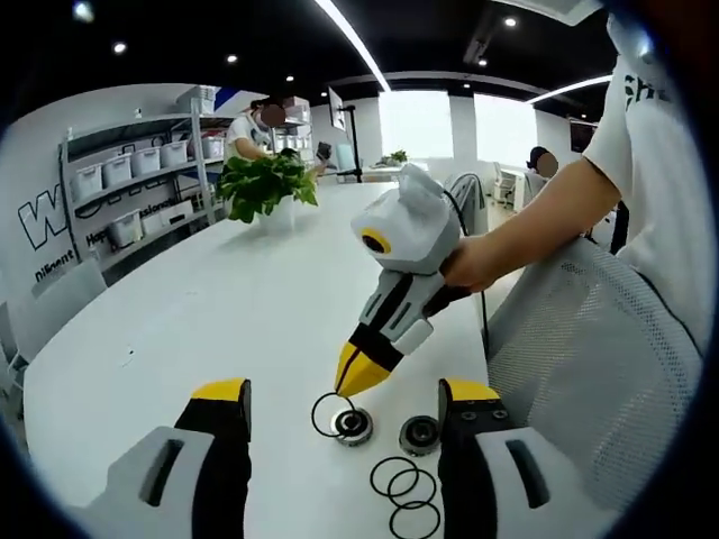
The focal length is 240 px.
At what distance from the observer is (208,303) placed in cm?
43.7

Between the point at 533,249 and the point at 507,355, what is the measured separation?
140 mm

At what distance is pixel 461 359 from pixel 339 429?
0.18 m

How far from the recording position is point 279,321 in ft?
1.24

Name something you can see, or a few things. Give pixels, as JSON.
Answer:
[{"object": "loose rings", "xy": [404, 496]}]

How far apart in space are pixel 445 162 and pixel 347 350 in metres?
5.96

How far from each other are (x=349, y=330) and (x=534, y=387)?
0.27 metres

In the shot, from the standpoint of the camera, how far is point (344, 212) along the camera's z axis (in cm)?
99.3

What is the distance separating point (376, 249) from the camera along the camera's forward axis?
7.91 inches

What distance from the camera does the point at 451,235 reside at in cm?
18.0

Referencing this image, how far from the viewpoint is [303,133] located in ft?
13.66

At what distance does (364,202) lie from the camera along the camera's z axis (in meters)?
1.14

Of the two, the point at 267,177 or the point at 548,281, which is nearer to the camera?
the point at 548,281

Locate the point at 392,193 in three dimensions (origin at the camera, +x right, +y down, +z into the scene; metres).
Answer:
(0.030, -0.064, 0.180)

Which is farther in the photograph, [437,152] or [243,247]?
[437,152]

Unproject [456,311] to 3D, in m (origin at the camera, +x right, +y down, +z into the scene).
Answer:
(0.167, 0.062, 0.362)

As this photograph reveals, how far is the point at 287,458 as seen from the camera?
0.18 m

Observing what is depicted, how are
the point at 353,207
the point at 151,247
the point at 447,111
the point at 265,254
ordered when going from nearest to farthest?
the point at 265,254
the point at 353,207
the point at 151,247
the point at 447,111
